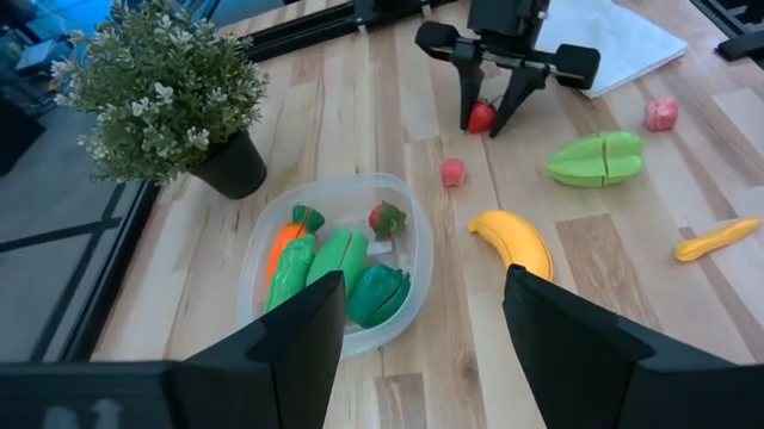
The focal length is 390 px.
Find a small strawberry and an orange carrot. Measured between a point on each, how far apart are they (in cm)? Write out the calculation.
Small strawberry: at (387, 219), depth ~ 35.9 cm
Orange carrot: at (283, 242), depth ~ 36.4 cm
Difference across the image ~ 10.0 cm
Depth difference = 36.4 - 35.9 = 0.5 cm
Total distance = sqrt(difference across the image**2 + depth difference**2) = sqrt(10.0**2 + 0.5**2) = 10.0 cm
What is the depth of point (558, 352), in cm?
7.8
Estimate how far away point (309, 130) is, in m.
0.527
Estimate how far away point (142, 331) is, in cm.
40.9
